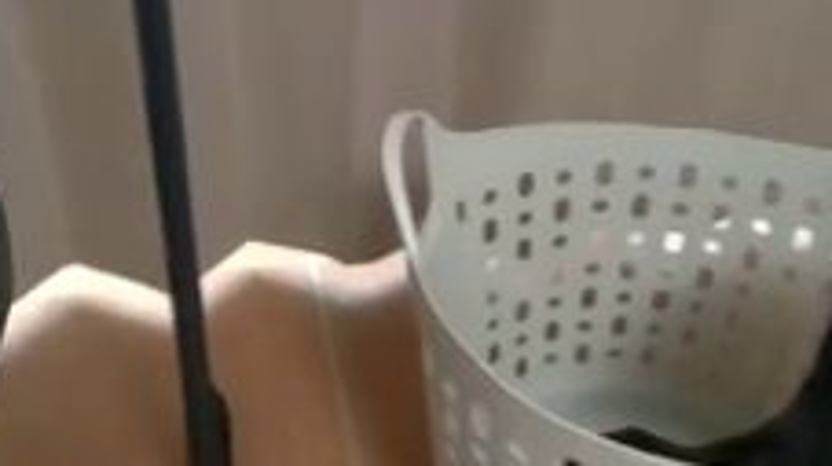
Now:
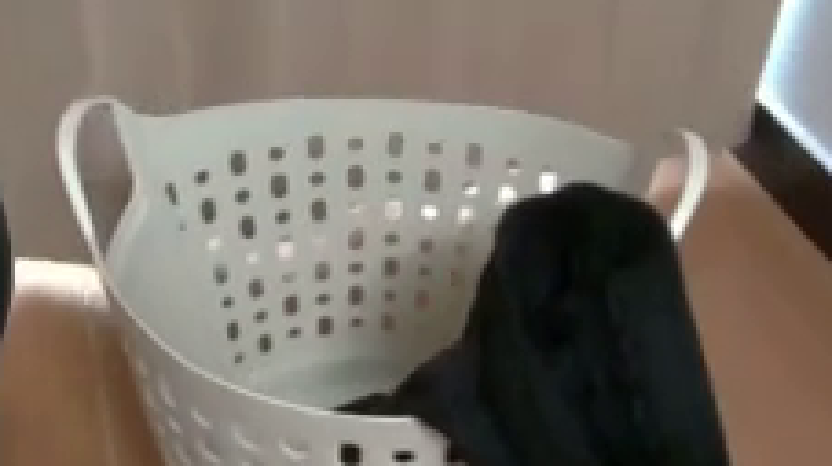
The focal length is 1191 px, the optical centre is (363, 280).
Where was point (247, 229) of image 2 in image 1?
[523, 251]
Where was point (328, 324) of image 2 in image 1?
[584, 353]
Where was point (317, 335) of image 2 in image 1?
[572, 363]
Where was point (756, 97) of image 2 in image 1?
out of view
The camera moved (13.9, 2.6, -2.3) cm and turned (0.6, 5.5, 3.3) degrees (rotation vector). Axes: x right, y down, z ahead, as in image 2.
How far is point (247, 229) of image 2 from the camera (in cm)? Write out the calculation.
Match in image 1: (523, 251)
Lens distortion: small
Corrected for the turn = (523, 251) rotated by (-0.6, -5.5, -3.3) degrees = (406, 258)
Parallax in x = 406 - 247 = 159 px
Pixels from centre = 406 - 363 = 43 px
Depth = (focal length · move right - pixels from centre · move ahead) / parallax = (1191 · 13.9 - 43 · (-2.3)) / 159 = (16554.9 - (-98.9)) / 159 = 16653.8 / 159 = 104.7 cm
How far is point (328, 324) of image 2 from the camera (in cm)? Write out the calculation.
Match in image 1: (584, 353)
Lens distortion: small
Corrected for the turn = (584, 353) rotated by (-0.6, -5.5, -3.3) degrees = (472, 355)
Parallax in x = 472 - 328 = 144 px
Pixels from centre = 472 - 363 = 109 px
Depth = (focal length · move right - pixels from centre · move ahead) / parallax = (1191 · 13.9 - 109 · (-2.3)) / 144 = (16554.9 - (-250.7)) / 144 = 16805.6 / 144 = 116.7 cm
